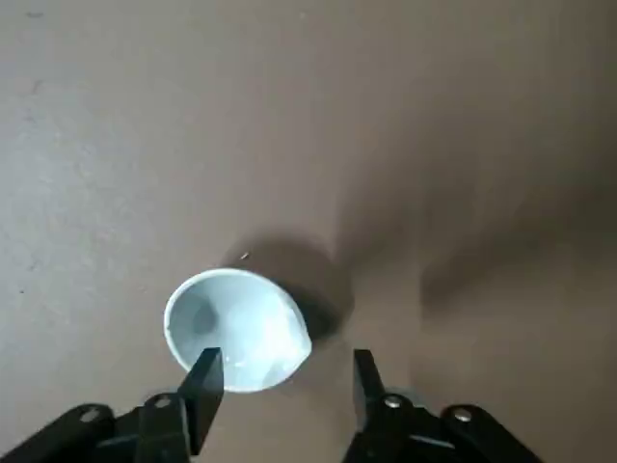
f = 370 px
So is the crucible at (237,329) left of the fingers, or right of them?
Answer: My answer: left.
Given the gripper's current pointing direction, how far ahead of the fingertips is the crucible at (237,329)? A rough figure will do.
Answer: Roughly 0.03 meters.
